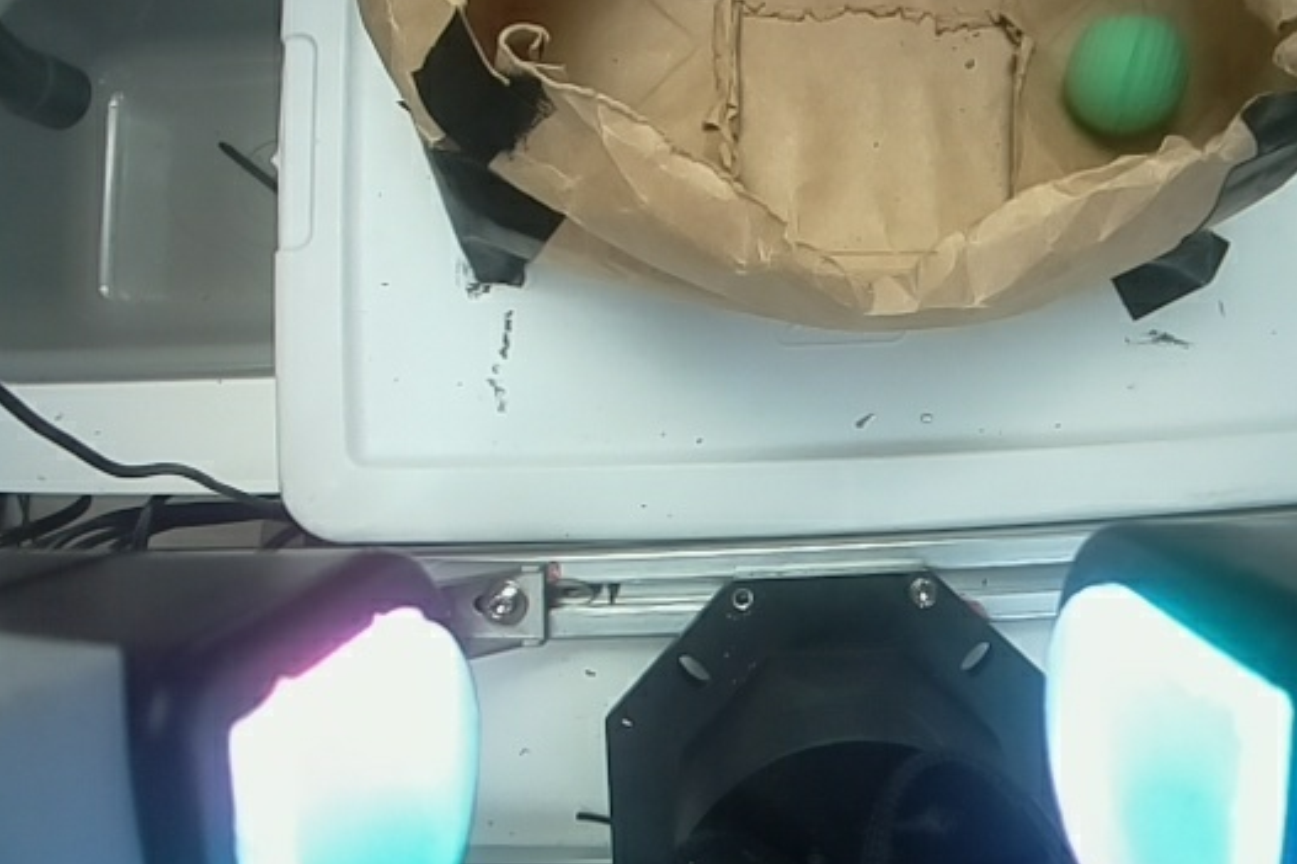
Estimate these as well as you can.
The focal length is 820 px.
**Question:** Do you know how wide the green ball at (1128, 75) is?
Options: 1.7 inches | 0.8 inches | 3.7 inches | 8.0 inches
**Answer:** 1.7 inches

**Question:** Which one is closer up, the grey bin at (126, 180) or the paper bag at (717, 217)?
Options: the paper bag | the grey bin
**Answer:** the paper bag

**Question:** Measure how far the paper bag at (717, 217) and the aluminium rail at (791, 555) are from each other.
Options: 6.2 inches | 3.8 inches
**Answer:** 6.2 inches

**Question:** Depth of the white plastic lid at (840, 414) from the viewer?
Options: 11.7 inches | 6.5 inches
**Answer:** 11.7 inches

